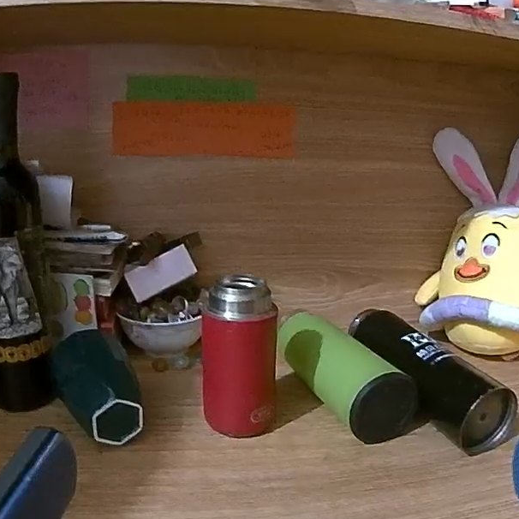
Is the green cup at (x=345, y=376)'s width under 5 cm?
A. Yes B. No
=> B
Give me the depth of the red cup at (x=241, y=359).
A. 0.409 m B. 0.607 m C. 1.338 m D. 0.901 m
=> A
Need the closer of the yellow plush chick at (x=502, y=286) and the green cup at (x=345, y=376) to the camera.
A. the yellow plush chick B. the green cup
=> B
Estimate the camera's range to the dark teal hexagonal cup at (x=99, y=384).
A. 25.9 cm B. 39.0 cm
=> B
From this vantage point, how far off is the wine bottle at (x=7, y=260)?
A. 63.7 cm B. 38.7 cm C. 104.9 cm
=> B
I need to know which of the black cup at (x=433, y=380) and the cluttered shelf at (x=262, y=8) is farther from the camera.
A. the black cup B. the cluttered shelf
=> A
